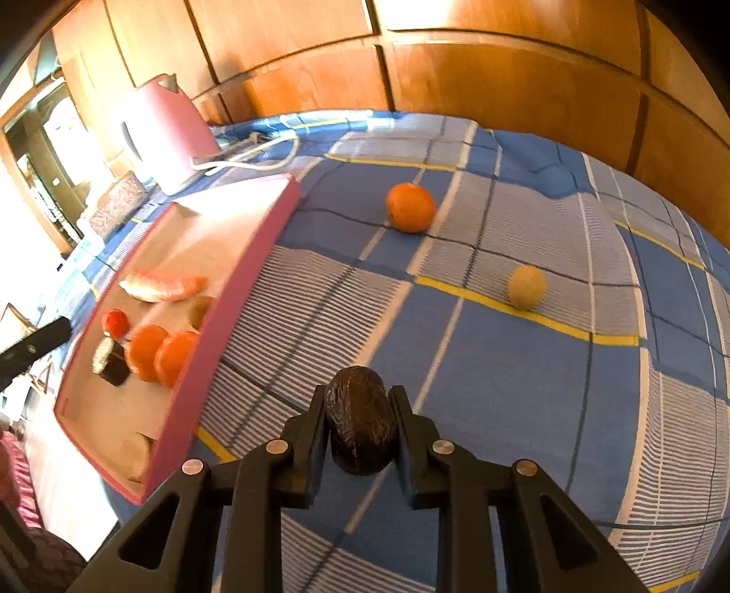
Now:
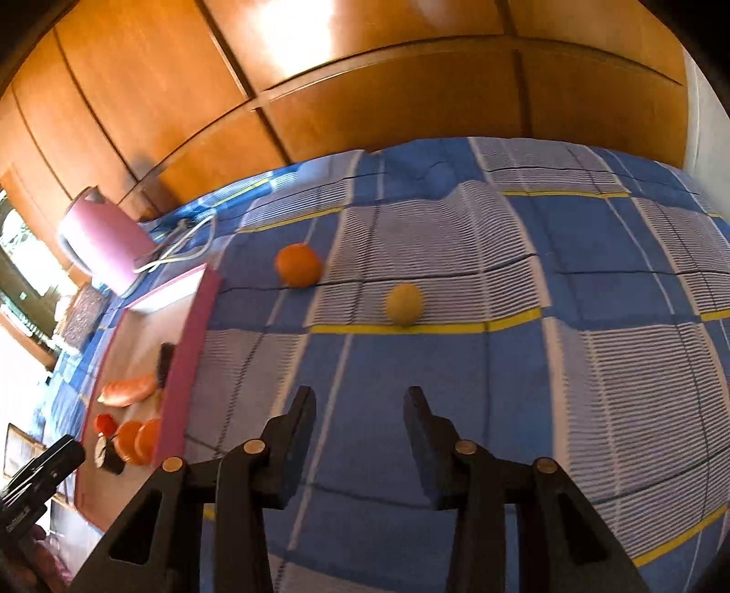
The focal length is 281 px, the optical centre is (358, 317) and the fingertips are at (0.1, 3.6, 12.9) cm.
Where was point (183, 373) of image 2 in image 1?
[240, 284]
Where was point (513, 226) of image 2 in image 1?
[620, 252]
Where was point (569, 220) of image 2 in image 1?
[658, 268]
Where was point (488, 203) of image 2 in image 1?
[600, 221]
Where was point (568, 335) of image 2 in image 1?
[651, 371]
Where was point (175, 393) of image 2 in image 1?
[225, 307]
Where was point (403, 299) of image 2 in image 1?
[526, 282]
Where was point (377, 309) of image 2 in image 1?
[491, 281]
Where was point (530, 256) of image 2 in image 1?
[634, 286]
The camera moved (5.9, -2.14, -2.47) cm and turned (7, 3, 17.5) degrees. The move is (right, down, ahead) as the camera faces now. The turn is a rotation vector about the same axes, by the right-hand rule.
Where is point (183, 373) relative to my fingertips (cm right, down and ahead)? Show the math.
Match in image 1: (240, 284)
Lens distortion: too large to triangulate
Depth ≈ 20.8 cm
Right of the camera ≈ -15.4 cm
Down from the camera ≈ 4.9 cm
Offset = (right, down, depth) - fingertips = (-15.4, 4.9, 20.8) - (0.1, 3.6, 12.9) = (-15.5, 1.3, 7.9) cm
Between the fingers? no
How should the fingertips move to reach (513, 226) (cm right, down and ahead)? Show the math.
Match in image 1: (620, 252)
Lens distortion: too large to triangulate
Depth ≈ 18.6 cm
Right of the camera ≈ 12.0 cm
Down from the camera ≈ -7.1 cm
Offset = (right, down, depth) - fingertips = (12.0, -7.1, 18.6) - (0.1, 3.6, 12.9) = (11.9, -10.7, 5.7) cm
Between the fingers? no
